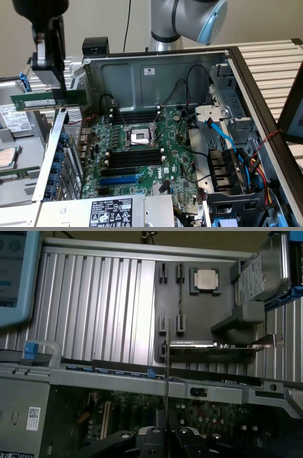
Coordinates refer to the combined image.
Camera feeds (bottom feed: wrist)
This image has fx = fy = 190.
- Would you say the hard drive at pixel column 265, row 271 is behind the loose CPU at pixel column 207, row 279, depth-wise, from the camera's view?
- no
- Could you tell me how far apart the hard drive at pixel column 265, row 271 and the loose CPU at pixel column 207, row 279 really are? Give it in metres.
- 0.12 m
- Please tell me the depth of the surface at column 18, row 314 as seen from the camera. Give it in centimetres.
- 35 cm
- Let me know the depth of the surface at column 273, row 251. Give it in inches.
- 11 in
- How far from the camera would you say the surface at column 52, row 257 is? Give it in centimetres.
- 41 cm
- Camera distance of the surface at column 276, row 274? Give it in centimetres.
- 26 cm
